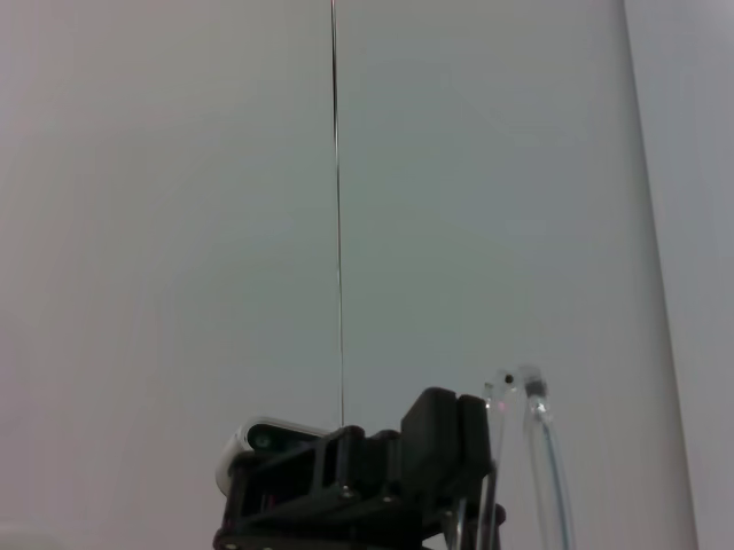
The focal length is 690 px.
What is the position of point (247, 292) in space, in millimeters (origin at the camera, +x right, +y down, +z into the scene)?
(-142, 18, 774)

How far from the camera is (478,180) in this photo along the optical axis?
0.799 meters

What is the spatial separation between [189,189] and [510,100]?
0.383 meters

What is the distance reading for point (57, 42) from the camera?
800mm

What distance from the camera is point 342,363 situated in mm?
768

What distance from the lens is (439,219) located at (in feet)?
2.602

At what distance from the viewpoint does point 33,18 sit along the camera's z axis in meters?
0.802

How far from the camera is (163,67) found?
2.626ft

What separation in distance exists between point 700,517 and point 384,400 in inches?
13.23

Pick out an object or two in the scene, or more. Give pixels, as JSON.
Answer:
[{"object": "glasses", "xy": [536, 448]}]

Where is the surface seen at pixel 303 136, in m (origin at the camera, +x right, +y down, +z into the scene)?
(-0.082, -0.161, 0.798)

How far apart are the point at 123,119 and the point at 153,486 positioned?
15.94 inches

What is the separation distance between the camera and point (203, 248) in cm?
77.7

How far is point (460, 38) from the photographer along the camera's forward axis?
81.8 cm

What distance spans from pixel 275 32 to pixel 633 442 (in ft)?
2.007
